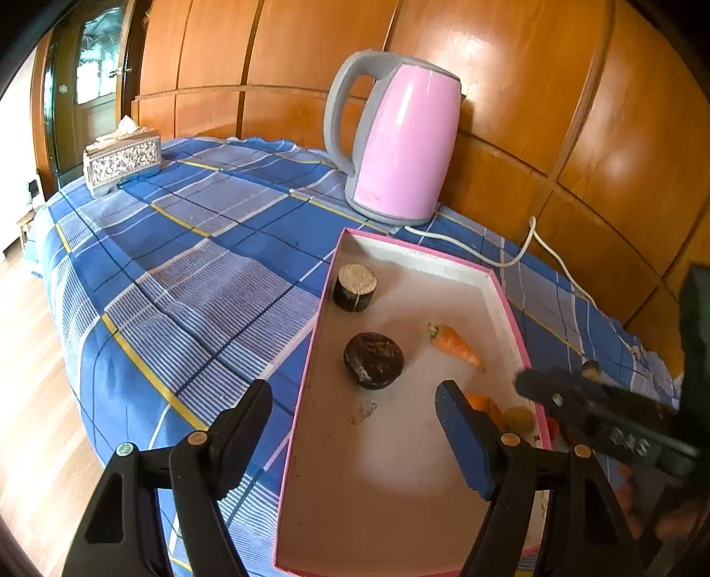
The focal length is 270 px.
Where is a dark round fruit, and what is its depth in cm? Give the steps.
Pixel: (373, 357)
Opposite edges: (357, 334), (390, 383)
Apparent size = sqrt((390 - 357)^2 + (383 - 334)^2) = 59 px
Actual size: about 4.2 cm
Depth = focal length * actual size / apparent size = 270 * 4.2 / 59 = 19.2 cm
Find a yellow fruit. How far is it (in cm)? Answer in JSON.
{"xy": [518, 419], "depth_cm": 17.3}
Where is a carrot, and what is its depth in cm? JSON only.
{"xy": [442, 335], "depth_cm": 22.1}
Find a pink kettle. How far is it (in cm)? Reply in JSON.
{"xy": [395, 171], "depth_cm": 32.4}
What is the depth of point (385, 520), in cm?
12.8
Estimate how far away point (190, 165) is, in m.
0.439
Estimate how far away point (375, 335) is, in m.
0.198
